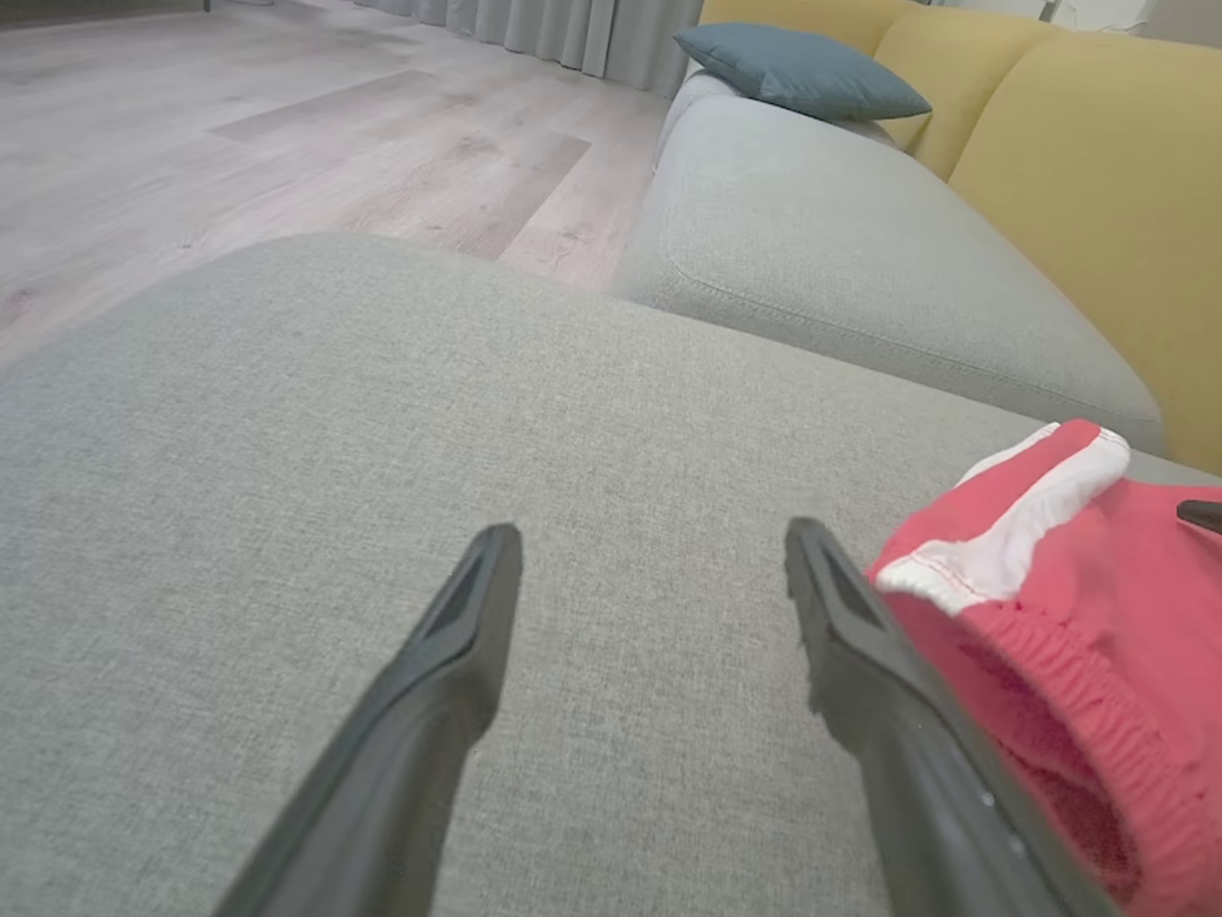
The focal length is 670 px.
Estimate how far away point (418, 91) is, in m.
2.144
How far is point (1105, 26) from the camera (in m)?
1.586
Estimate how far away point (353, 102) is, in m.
1.880
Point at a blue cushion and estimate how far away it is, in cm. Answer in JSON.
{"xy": [801, 72], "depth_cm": 147.3}
